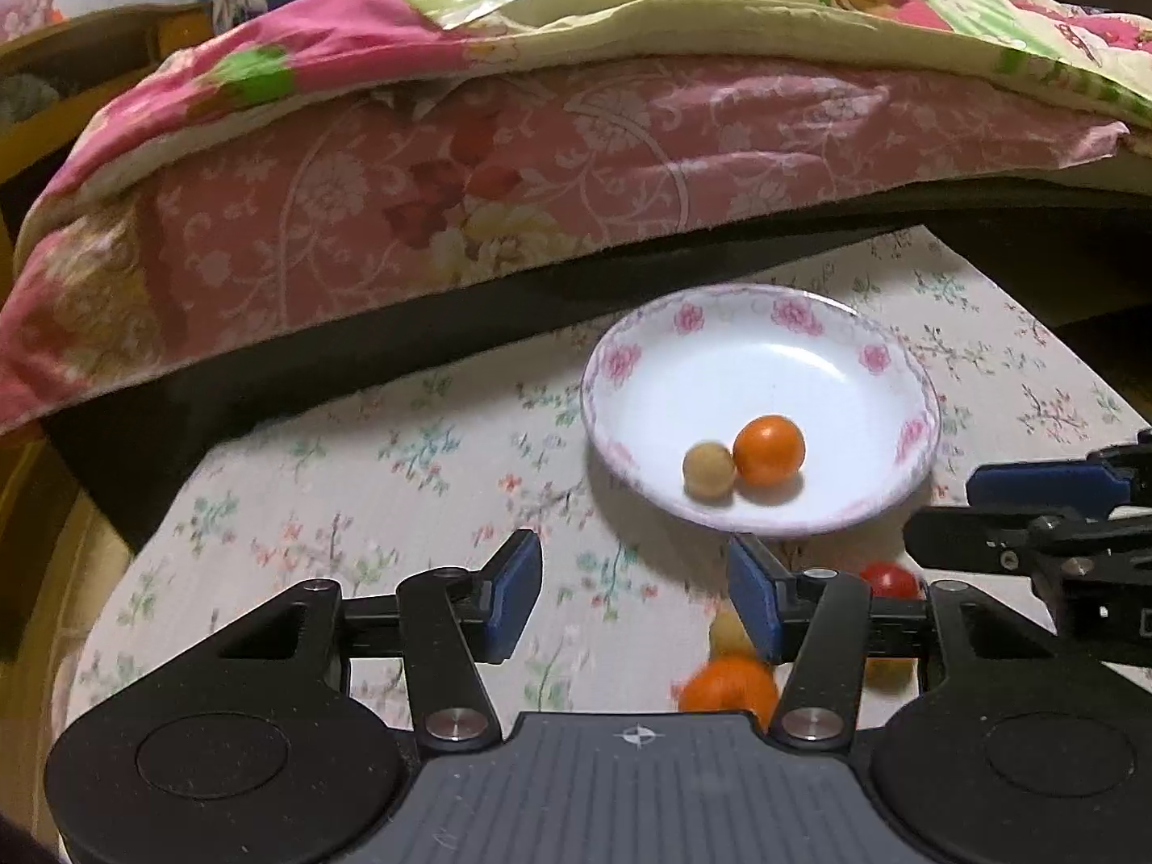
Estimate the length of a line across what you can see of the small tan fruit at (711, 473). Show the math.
Real size: about 2.4 cm
Opposite edges: (682, 473), (736, 473)
Apparent size = 736 - 682 = 54 px
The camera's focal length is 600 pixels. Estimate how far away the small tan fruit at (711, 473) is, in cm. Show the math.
Depth = focal length * real size / apparent size = 600 * 2.4 / 54 = 26.7 cm
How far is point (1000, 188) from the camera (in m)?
0.43
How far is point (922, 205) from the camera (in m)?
0.42
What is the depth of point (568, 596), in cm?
24.9
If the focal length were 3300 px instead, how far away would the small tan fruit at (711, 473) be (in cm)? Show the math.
Depth = focal length * real size / apparent size = 3300 * 2.4 / 54 = 146.7 cm
